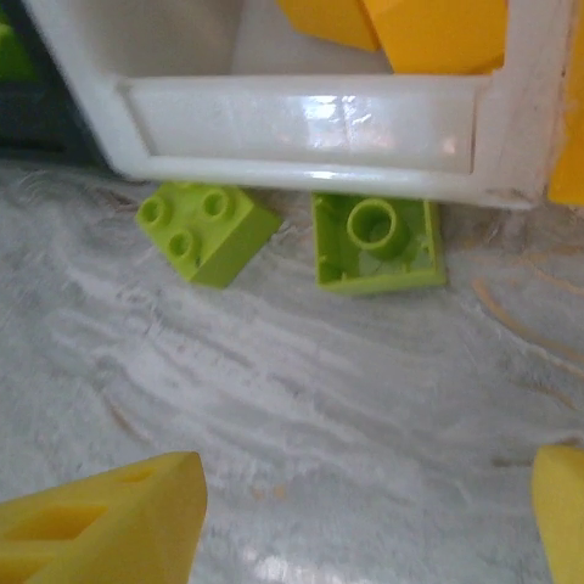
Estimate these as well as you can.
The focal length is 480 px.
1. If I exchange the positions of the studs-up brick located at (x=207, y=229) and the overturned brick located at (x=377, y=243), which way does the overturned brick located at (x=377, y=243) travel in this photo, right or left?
left
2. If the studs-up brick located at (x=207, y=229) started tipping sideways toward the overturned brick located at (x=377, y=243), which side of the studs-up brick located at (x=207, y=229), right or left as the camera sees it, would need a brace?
right
